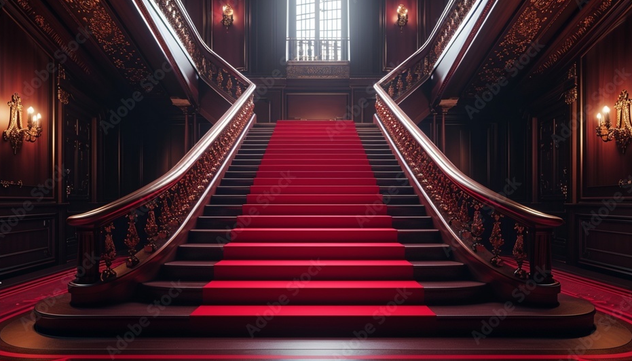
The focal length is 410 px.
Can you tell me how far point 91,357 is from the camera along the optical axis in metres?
2.41

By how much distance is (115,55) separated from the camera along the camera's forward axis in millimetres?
5982

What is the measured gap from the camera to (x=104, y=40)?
5.59 meters

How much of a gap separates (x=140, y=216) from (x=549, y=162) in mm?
7270

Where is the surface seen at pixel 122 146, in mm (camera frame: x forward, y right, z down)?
(7577, -3588, -636)

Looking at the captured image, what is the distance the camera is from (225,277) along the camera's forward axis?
3320 mm

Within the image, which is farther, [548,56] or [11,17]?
[548,56]

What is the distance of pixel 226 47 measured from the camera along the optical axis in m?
10.4

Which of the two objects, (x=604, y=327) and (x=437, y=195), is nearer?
(x=604, y=327)

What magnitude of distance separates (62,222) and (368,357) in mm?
4831

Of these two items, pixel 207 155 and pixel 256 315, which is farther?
pixel 207 155

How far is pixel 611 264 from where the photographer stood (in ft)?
16.1

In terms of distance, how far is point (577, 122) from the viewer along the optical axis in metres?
5.62

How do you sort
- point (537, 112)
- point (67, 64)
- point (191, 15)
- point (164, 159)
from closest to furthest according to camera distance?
point (67, 64)
point (537, 112)
point (164, 159)
point (191, 15)

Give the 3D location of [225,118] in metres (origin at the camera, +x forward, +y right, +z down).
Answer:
(5.79, -1.29, -0.88)

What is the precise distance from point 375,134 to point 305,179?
2470 mm

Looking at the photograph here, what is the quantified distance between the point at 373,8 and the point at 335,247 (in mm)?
8567

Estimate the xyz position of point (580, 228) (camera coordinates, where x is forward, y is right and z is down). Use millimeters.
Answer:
(5467, 3558, 643)

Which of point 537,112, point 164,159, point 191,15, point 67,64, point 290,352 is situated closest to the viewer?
point 290,352

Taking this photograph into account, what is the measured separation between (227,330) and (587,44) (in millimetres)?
5668

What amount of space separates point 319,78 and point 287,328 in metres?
8.33

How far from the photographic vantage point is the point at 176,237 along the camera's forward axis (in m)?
3.68

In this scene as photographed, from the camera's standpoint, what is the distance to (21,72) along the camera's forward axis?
4.75m
